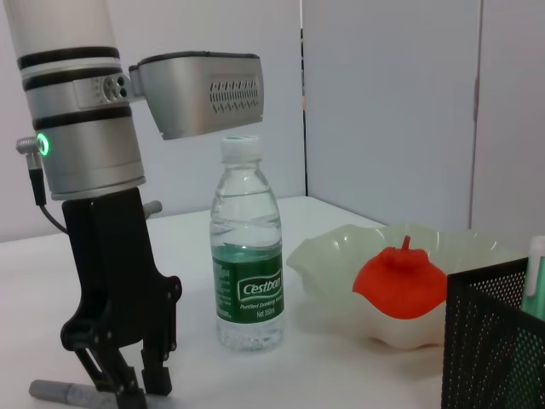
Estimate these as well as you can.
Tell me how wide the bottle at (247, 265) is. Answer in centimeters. 5.8 cm
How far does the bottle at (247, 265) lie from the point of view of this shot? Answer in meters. 0.410 m
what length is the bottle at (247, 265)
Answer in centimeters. 17.5 cm
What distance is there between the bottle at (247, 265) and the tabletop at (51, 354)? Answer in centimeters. 19.0 cm
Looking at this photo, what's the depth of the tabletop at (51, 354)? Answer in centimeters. 44.6 cm
